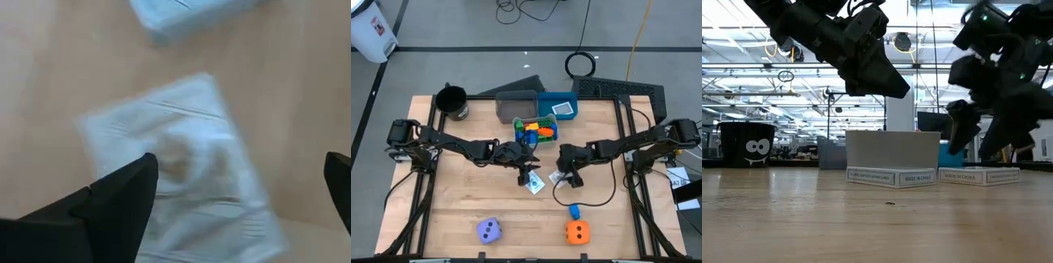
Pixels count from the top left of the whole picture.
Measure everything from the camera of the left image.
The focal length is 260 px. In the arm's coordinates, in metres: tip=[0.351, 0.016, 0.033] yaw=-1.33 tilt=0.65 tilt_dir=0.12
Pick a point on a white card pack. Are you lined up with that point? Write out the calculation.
White card pack: pixel (190, 166)
Going straight down, the gripper lands at: (232, 169)
Error right in the image ≈ -0.020 m
Error up in the image ≈ 0.001 m
Image right, in the arm's axes = (cos(yaw), sin(yaw)) = (cos(-1.33), sin(-1.33)) = (0.238, -0.971)
Image up, in the arm's axes = (-sin(yaw), cos(yaw)) = (0.971, 0.238)
Move = error right × image right + error up × image up = -0.020 × (0.238, -0.971) + 0.001 × (0.971, 0.238) = (-0.004, 0.020) m
New position = tip + move = (0.351, 0.016) + (-0.004, 0.020) = (0.347, 0.036) m
Distance to move = √((-0.004)² + 0.020²) = 0.02040 m
Lined up (within 0.02 m)? 0.02040 ≥ 0.02, so no
